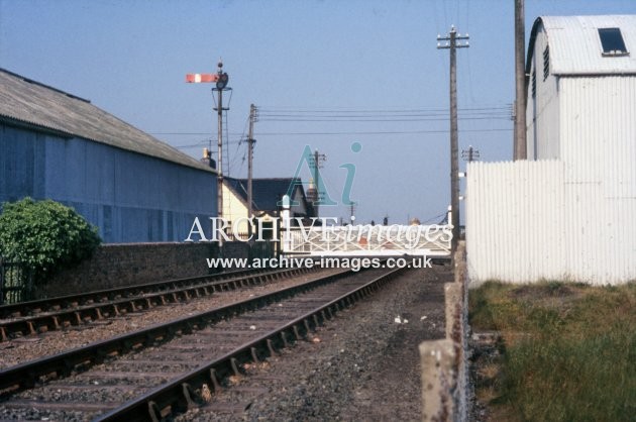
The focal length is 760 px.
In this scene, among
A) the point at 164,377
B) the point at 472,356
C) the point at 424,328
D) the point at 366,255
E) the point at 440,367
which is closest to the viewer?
the point at 440,367

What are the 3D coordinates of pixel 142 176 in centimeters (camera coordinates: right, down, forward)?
(-734, -146, 3164)

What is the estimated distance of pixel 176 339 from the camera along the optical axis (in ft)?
39.8

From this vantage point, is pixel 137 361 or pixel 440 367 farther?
pixel 137 361

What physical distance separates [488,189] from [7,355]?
38.3ft

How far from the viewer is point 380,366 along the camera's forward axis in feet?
33.5

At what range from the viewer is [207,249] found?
103 feet

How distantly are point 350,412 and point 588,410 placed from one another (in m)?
2.28

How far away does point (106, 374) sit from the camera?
9086 mm

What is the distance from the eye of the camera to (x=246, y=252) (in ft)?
118

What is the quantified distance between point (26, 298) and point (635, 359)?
14.2 metres

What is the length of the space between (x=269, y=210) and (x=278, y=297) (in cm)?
4857

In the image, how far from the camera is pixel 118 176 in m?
29.5

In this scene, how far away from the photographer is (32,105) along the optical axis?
2762cm

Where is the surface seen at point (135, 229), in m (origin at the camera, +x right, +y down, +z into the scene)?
(-7.41, 0.76, 30.70)

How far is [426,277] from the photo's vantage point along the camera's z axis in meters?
29.6

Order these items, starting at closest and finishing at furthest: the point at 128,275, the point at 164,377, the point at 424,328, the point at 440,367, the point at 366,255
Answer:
the point at 440,367 < the point at 164,377 < the point at 424,328 < the point at 128,275 < the point at 366,255

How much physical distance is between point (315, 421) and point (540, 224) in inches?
476

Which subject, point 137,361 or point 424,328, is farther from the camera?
point 424,328

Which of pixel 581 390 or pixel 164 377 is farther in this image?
pixel 164 377

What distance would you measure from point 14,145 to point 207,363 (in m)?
17.0

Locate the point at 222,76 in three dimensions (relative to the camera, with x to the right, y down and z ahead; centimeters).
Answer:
(-419, -592, 3319)

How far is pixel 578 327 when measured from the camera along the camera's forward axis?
38.5 feet
